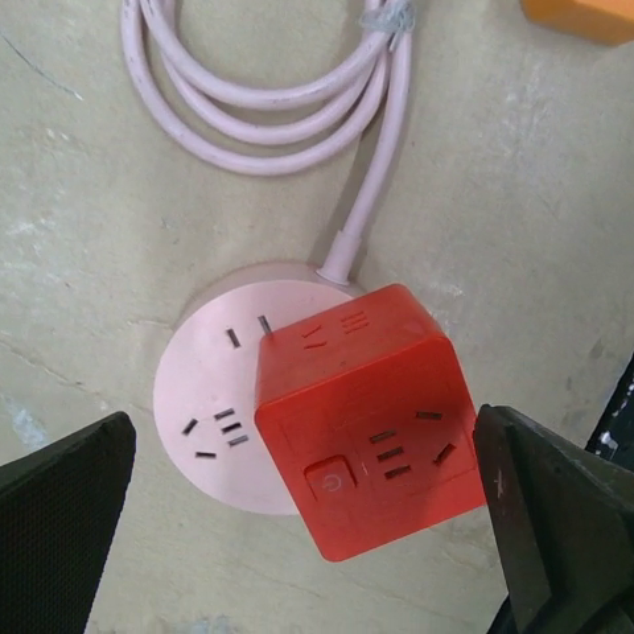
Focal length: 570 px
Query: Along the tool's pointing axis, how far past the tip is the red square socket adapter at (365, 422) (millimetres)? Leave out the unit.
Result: 5
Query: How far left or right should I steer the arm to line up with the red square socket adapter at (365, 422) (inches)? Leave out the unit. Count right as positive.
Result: +0.5
